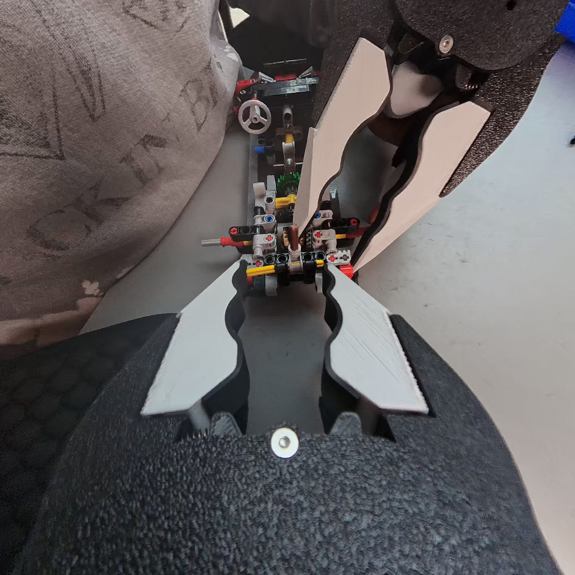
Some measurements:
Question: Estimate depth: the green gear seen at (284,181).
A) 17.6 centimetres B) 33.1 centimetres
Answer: A)

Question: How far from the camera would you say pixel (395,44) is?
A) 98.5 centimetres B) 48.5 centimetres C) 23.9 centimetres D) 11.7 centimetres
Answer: D)

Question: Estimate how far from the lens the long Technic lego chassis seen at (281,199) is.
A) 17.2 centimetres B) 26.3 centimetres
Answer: A)

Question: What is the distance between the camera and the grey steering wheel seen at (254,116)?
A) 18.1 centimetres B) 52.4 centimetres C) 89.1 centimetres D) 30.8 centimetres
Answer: A)

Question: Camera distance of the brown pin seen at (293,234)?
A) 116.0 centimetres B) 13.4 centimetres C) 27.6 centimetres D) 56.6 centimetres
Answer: B)

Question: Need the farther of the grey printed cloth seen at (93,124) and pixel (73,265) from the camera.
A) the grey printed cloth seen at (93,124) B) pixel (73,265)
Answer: B)

